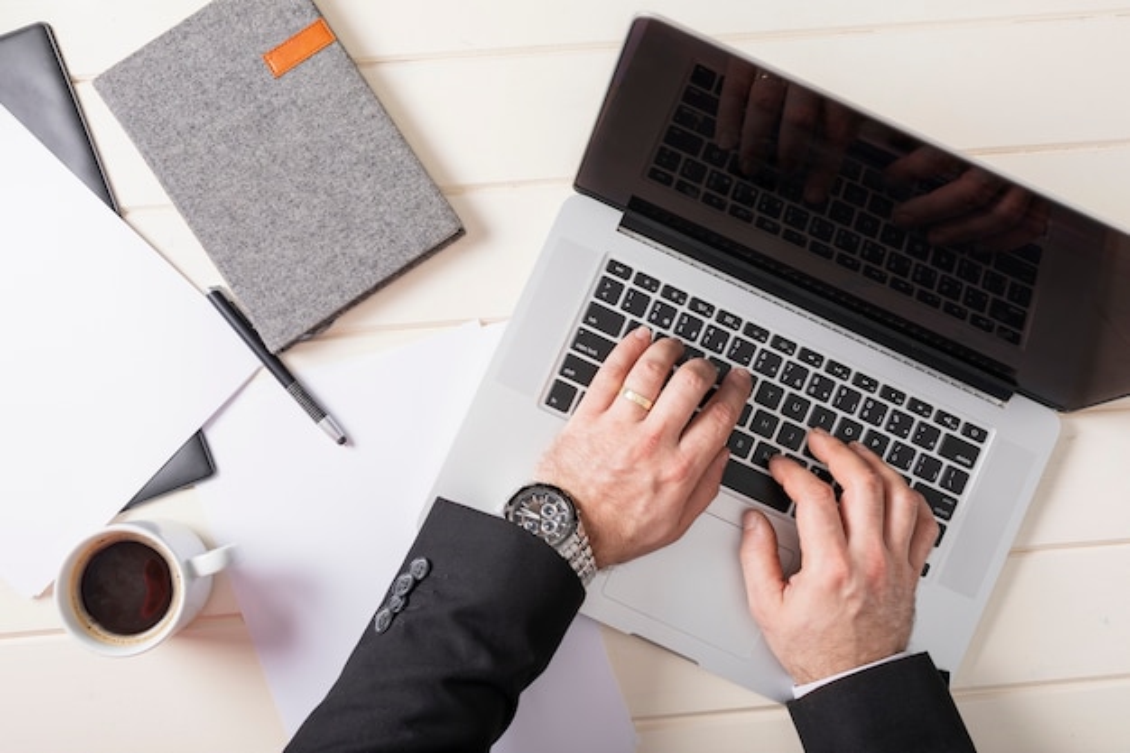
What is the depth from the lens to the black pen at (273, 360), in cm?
80.0
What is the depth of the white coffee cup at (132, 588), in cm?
72.0
